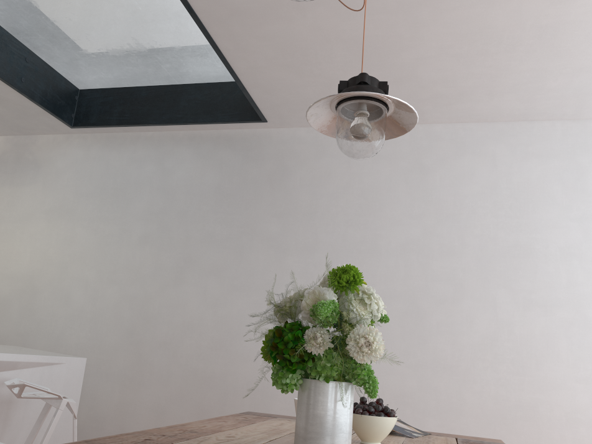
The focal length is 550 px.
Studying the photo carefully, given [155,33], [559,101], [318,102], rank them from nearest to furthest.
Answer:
[318,102], [559,101], [155,33]

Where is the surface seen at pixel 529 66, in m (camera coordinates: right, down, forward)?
(1.19, -0.79, 2.83)

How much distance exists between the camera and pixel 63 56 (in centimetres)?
372

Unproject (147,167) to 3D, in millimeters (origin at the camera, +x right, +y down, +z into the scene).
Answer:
(-1077, -393, 3990)

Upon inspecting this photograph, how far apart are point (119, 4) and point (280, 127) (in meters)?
1.26

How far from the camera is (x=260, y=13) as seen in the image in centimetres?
259

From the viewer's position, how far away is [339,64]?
296 cm

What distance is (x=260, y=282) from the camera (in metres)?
3.55

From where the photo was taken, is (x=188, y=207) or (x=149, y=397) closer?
(x=149, y=397)

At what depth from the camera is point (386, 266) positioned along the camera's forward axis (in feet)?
11.1

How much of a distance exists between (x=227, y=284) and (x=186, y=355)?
0.52 meters

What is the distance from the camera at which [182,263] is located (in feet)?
12.2

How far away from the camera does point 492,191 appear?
3346mm

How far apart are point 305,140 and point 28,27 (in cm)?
186

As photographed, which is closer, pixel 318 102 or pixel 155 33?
pixel 318 102

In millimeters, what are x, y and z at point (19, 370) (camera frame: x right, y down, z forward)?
(-1354, 730, 2689)

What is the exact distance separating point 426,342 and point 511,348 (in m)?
0.46

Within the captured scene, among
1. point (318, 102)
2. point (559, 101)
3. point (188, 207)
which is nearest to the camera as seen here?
point (318, 102)

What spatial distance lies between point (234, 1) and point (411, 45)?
2.92ft

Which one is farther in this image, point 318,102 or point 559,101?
point 559,101

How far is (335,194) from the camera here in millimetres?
3585

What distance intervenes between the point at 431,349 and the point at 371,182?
1096 millimetres

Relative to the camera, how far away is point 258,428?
169 centimetres
